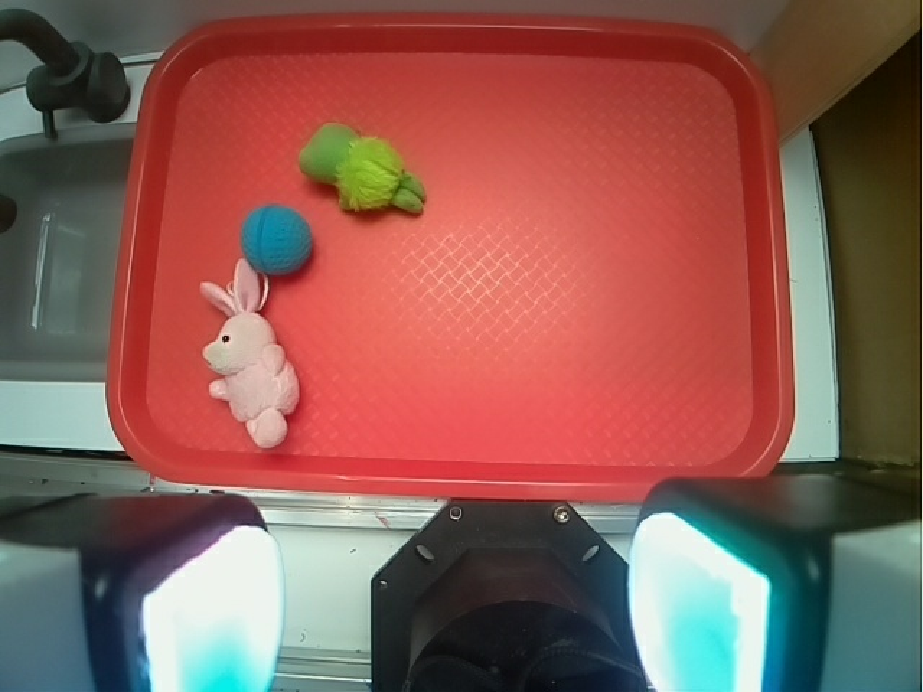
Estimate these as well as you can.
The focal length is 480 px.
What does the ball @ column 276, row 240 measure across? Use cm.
I'd put it at 4.3 cm.

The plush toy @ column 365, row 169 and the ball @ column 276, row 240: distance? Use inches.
About 2.8 in.

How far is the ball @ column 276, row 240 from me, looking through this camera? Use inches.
The depth is 11.5 in.

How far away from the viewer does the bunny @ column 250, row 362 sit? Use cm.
Roughly 28.6 cm from the viewpoint.

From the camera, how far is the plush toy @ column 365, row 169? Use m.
About 0.297 m from the camera.

